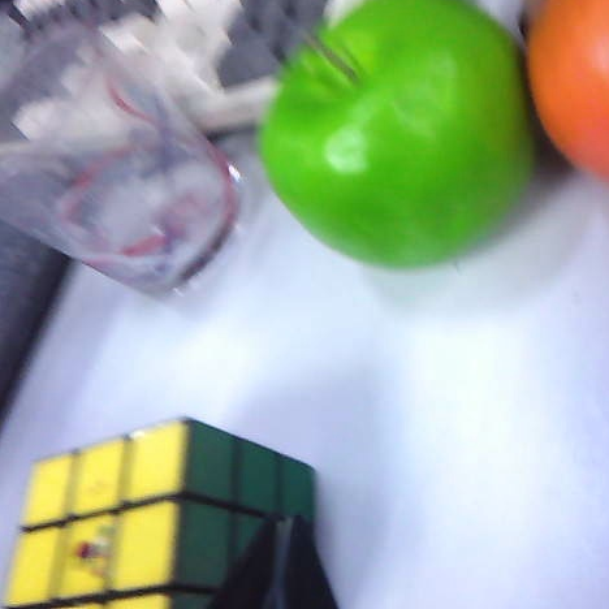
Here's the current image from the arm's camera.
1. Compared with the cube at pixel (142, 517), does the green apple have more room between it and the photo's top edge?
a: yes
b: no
b
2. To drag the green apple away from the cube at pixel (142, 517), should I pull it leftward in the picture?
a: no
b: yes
a
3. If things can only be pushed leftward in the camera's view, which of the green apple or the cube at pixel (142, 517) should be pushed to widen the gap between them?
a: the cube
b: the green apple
a
